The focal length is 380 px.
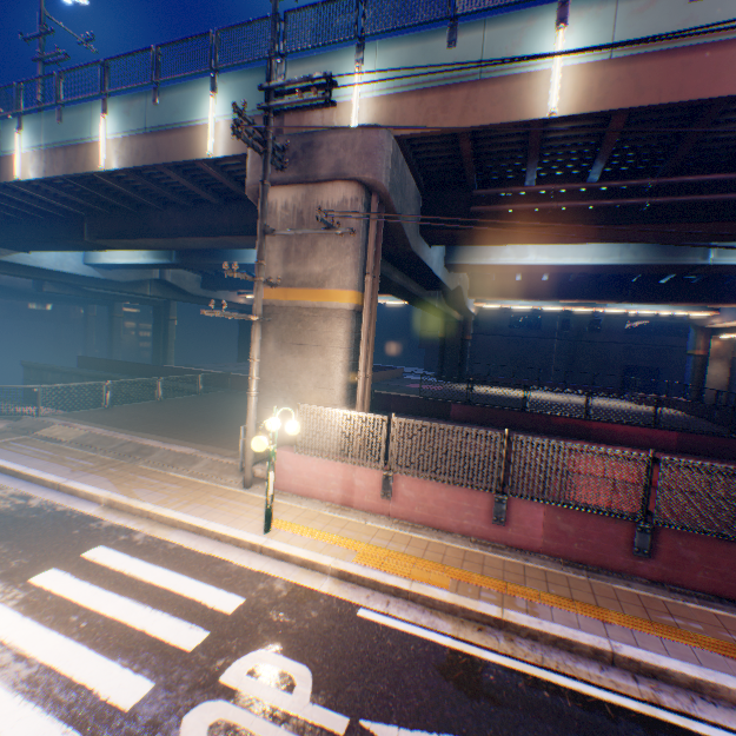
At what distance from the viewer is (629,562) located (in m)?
6.68

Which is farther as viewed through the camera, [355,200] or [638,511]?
[355,200]

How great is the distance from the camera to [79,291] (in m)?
42.6

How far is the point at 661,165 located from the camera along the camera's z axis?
10537mm

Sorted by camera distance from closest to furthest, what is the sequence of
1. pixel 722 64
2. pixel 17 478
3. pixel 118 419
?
pixel 722 64 → pixel 17 478 → pixel 118 419

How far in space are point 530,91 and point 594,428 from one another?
13.1m

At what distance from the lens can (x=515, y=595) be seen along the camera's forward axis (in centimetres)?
595

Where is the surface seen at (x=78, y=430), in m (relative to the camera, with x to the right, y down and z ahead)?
(-9.40, 2.02, 12.30)

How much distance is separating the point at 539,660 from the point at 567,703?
1.91ft

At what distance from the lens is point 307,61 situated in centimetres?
1083

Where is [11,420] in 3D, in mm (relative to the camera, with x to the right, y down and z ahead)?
(-12748, 1888, 13550)

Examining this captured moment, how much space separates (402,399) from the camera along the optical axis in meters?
19.2

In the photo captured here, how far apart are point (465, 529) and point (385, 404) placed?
11960 mm

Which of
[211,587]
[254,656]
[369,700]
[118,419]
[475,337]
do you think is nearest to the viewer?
[369,700]

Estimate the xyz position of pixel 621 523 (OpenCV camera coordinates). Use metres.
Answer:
(4.50, 2.76, 6.70)

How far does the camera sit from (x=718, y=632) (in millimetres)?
5447

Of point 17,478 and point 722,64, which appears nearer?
point 722,64

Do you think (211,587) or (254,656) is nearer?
(254,656)

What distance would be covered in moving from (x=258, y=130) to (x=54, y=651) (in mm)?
9759

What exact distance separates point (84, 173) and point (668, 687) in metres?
20.8

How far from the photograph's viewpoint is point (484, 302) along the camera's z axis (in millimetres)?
33650

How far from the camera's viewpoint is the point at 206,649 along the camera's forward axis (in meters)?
4.79

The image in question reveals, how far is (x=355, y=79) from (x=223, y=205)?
27.1 feet
